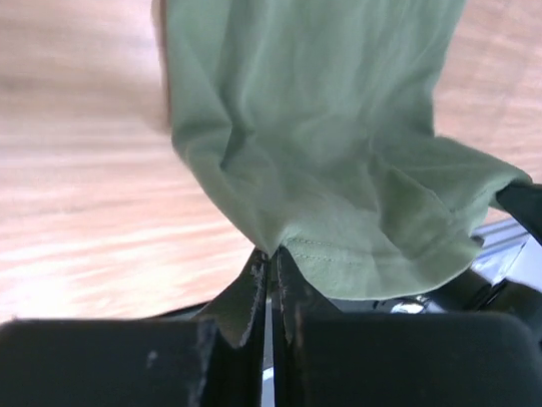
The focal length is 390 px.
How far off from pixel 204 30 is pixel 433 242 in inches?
6.34

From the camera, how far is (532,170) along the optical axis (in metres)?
0.522

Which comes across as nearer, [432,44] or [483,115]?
[432,44]

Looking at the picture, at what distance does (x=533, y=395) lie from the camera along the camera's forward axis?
29mm

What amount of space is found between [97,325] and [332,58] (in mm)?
223

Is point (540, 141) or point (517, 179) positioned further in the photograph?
point (540, 141)

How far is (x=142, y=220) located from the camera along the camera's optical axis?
0.734ft

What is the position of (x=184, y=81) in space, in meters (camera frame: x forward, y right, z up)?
(0.190, -0.041, 0.059)

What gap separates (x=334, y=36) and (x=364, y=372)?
0.223 m

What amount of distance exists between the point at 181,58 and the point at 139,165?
0.059m

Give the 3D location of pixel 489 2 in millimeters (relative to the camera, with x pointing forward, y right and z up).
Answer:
(291, 166, 152)

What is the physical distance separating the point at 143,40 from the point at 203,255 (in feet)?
0.458

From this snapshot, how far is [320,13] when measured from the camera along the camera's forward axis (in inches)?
8.37

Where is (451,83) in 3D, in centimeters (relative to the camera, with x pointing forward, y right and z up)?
(31.7, 14.8, 9.8)

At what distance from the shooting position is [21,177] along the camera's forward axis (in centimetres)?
17.6

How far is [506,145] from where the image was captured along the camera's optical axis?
0.436 metres

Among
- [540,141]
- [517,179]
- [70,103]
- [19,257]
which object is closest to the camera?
[70,103]

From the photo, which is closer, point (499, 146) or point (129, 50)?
point (129, 50)

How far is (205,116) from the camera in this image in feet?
0.662

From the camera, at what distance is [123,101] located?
184mm

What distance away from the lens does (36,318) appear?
21.8 cm

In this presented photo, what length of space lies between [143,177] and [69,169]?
1.42 inches

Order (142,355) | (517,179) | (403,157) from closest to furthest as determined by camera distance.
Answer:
(142,355) < (517,179) < (403,157)
